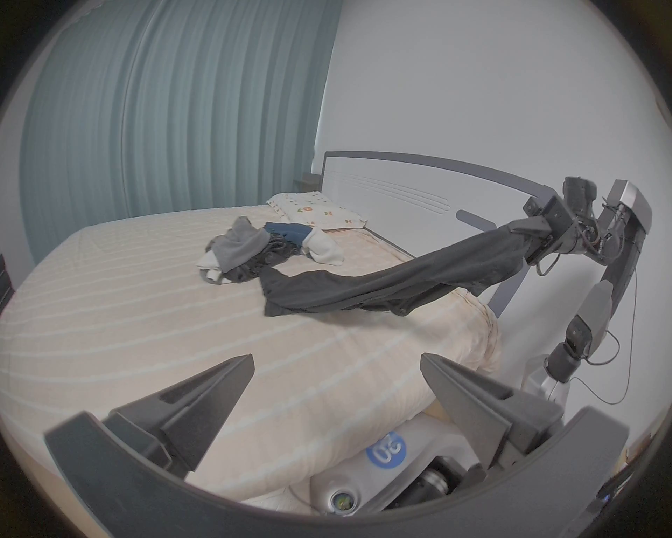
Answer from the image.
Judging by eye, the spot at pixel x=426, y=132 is 0.61 m from the camera.
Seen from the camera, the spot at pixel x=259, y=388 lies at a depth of 0.26 m.
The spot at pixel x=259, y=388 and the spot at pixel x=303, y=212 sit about 0.81 m from each other.
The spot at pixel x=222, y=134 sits 1.11 m from the camera.
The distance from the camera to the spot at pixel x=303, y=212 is 0.91 m.
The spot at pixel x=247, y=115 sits 1.12 m from the camera.
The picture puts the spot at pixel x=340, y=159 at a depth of 1.16 m.
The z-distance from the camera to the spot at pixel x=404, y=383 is 0.30 m.
